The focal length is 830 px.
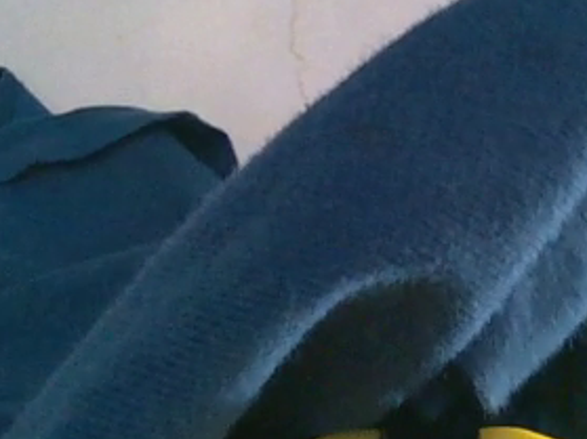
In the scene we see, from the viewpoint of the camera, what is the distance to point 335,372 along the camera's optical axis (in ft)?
0.28

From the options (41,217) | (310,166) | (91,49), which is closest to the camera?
(310,166)

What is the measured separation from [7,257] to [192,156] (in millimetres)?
91

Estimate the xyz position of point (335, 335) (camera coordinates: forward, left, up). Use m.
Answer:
(0.082, -0.004, -0.011)

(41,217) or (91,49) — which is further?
(91,49)

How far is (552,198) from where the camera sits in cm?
7.3

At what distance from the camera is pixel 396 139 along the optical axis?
0.242ft

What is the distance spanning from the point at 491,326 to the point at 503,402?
0.01 metres

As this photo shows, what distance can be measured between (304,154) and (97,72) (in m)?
0.36

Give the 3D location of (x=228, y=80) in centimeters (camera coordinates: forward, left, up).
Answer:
(43.7, 3.3, 7.3)

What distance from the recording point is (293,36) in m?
0.47

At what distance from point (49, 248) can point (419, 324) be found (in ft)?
0.89

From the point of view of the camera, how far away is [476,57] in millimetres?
74

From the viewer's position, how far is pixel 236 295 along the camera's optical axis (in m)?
0.07

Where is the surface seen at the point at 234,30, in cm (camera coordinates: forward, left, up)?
(45.6, 3.1, 10.4)

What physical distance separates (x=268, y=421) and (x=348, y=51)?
15.81 inches

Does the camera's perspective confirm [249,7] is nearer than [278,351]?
No

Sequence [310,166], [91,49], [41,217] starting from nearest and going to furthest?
[310,166] → [41,217] → [91,49]

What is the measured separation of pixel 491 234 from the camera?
7.3 centimetres

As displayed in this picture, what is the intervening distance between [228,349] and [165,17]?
1.295 ft

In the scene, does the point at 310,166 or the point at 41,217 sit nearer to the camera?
the point at 310,166

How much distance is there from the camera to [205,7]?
459 millimetres

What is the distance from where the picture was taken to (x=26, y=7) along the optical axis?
427 mm
